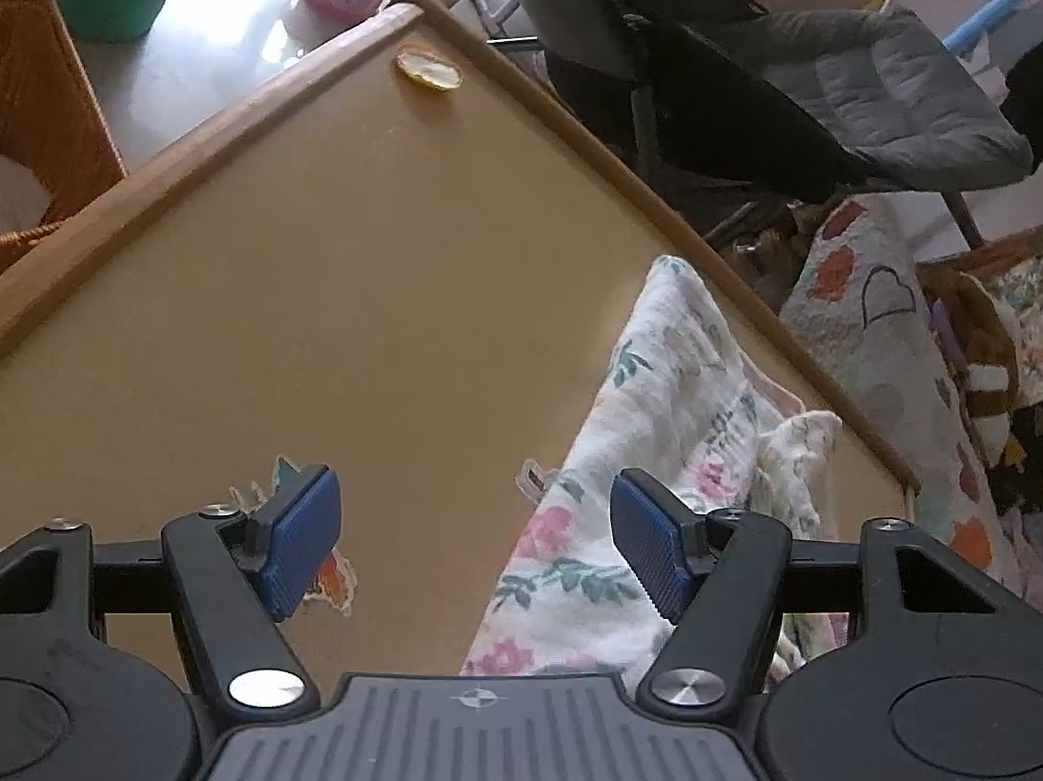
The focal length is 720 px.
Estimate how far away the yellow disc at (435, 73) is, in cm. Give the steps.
Physical span ≈ 3.3 cm
Opposite edges: (397, 54), (460, 85)
Span in pixels = √((460 - 397)² + (85 - 54)²) = 70 px
Distance = focal length × physical span / span in pixels = 720 × 3.3 / 70 = 33.9 cm
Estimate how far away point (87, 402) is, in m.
0.153
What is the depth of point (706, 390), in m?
0.292
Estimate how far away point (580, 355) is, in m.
0.287
